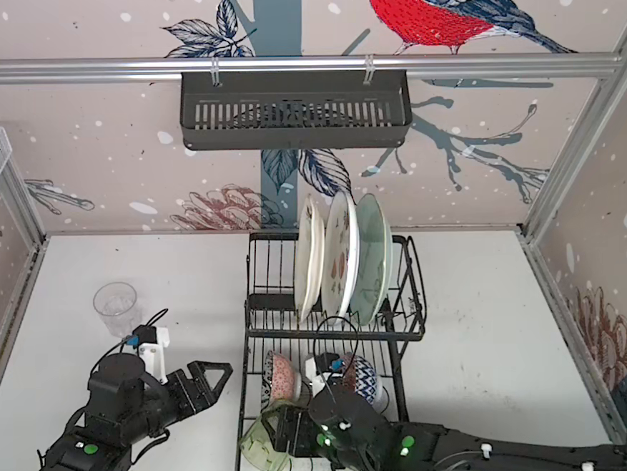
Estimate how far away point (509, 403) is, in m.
0.95
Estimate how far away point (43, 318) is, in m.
1.08
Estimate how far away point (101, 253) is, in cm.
120.9
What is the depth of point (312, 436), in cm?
71.8
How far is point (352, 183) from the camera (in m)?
1.20
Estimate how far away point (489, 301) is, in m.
1.11
